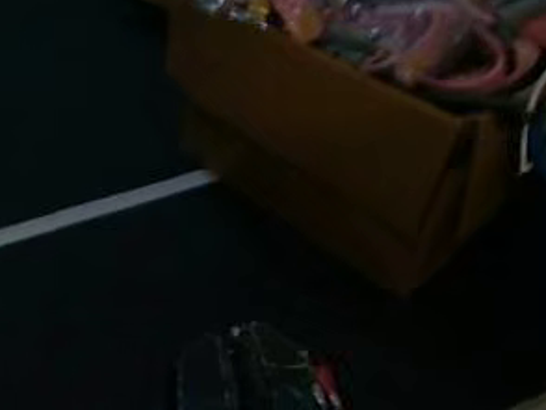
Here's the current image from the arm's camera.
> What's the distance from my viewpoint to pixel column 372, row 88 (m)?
That's 0.963 m.
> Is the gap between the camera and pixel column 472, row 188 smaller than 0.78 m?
No
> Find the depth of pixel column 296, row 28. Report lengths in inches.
Looks like 39.9 in.
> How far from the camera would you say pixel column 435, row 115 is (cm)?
About 92.8 cm.
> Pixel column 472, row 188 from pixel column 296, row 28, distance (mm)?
approx 301 mm
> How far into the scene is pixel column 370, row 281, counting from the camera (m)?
I'd say 1.138 m.
